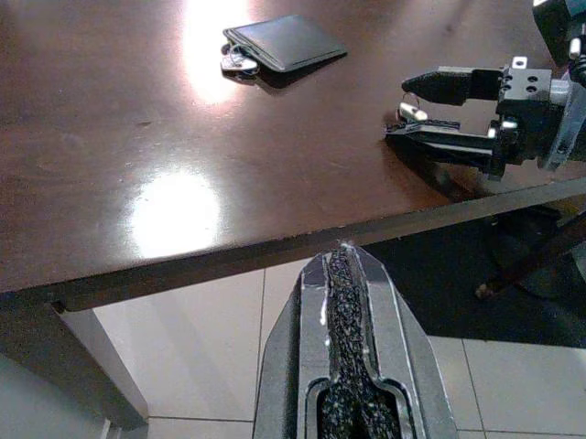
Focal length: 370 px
How far from the camera would you say the point at (248, 58) is in cm?
31.0 cm
What distance separates the point at (167, 173) from the point at (248, 58) in cm?
13.9 cm
How far is the point at (63, 100) to the point at (163, 193) in cm?
9.9 cm
